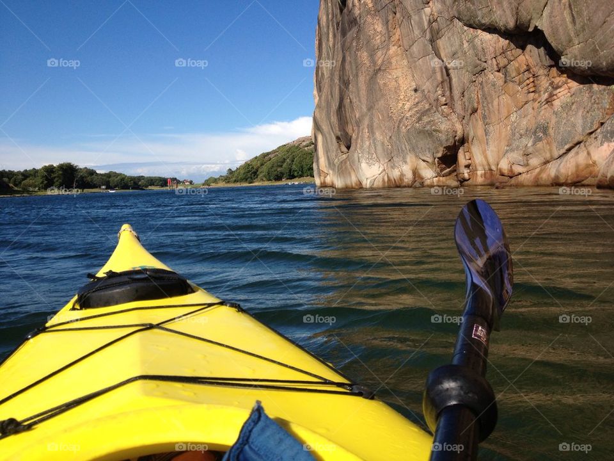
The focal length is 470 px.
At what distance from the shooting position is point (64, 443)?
145 cm

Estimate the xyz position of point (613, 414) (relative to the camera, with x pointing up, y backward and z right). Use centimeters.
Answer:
(-110, -282, 184)

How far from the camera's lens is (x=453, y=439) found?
103cm

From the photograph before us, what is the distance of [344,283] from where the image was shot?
6480mm

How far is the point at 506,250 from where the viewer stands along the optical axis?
2.35 meters

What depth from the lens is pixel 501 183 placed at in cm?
2212

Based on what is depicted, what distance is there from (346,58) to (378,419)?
34.3 m

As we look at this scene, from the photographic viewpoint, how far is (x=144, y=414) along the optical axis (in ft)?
5.12

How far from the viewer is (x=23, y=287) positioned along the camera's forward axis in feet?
24.8

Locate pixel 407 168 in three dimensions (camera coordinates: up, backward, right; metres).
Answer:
(3.75, -28.59, 6.09)

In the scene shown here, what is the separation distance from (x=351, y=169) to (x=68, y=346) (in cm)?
3215

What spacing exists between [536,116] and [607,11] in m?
5.93

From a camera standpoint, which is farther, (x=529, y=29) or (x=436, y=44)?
(x=436, y=44)

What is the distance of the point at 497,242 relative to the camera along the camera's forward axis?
2.32m

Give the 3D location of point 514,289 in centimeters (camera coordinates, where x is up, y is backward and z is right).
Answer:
(-65, -521, 230)

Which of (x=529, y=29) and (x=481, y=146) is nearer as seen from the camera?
(x=529, y=29)

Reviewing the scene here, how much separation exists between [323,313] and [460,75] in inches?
885

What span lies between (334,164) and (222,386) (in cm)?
3598

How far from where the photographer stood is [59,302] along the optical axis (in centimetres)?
636

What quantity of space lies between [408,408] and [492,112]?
22711 millimetres

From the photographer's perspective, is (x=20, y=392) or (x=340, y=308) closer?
(x=20, y=392)

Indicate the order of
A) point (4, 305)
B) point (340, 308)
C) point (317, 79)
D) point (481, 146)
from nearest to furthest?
point (340, 308) < point (4, 305) < point (481, 146) < point (317, 79)

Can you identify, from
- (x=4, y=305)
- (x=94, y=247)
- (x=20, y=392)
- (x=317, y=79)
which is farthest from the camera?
(x=317, y=79)
